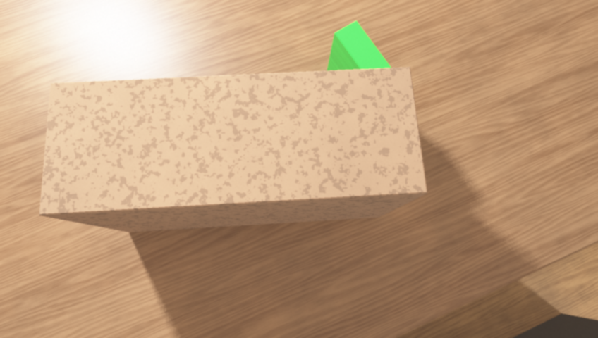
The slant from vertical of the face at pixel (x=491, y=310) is 90 deg.
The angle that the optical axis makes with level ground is 77 deg.
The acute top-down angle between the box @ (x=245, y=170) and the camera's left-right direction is 4 deg.
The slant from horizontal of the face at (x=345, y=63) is 90 deg.
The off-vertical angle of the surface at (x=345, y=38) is 89 deg.
